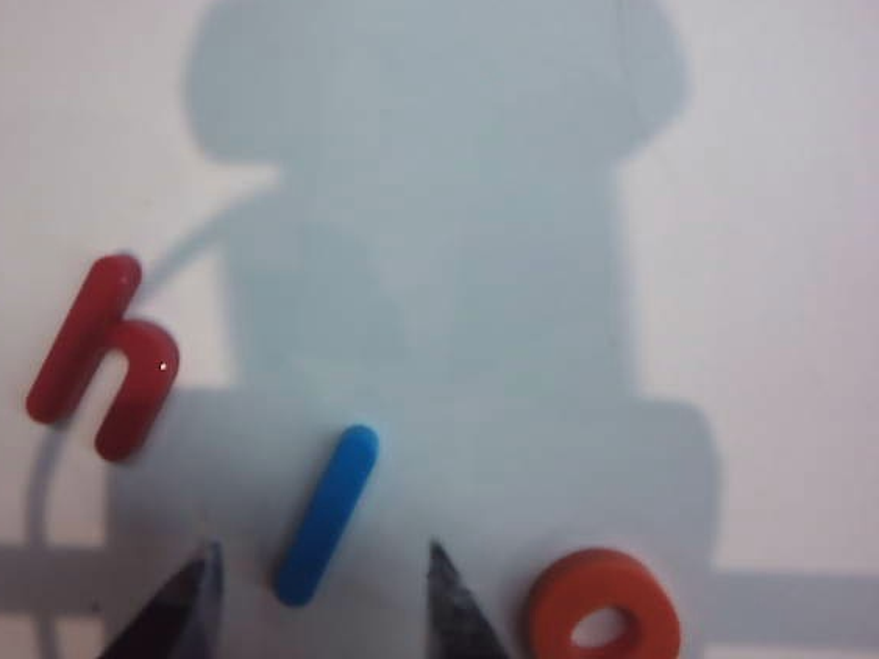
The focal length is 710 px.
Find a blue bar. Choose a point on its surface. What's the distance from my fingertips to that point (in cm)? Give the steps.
Where the fingertips would meet: at (322, 558), depth ~ 9.6 cm
Blue bar: at (327, 511), depth ~ 12.2 cm
Forward = object depth - fingertip depth = 12.2 - 9.6 = 2.6 cm
Right of the fingertips ~ -0.2 cm
Down from the fingertips ~ 0.2 cm
Straight-line distance = sqrt(forward**2 + right**2 + down**2) = sqrt(2.6**2 + (-0.2)**2 + 0.2**2) = 2.6 cm
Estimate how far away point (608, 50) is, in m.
0.12
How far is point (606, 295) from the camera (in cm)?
12.1
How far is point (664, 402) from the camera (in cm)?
12.1
